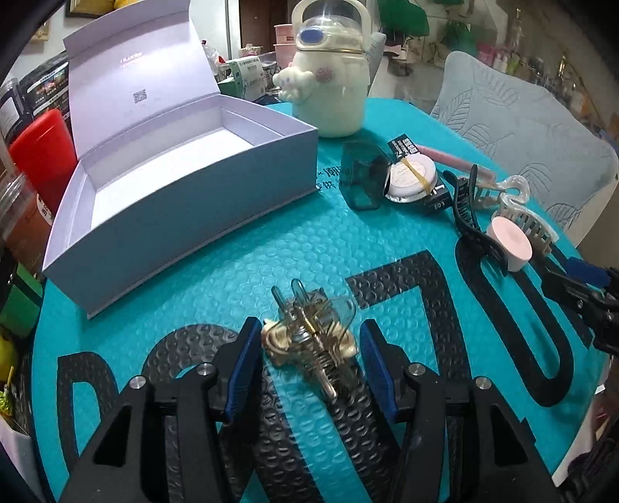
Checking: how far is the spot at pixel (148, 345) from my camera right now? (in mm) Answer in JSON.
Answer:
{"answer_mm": 113}
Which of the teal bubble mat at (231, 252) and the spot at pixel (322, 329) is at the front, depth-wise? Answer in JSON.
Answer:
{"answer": "spot at pixel (322, 329)"}
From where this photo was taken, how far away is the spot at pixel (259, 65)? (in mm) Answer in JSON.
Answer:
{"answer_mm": 351}
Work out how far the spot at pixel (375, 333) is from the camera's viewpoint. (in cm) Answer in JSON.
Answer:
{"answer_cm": 10}
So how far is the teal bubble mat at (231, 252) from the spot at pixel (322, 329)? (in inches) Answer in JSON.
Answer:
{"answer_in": 3}
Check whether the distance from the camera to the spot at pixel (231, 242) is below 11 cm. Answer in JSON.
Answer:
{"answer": false}
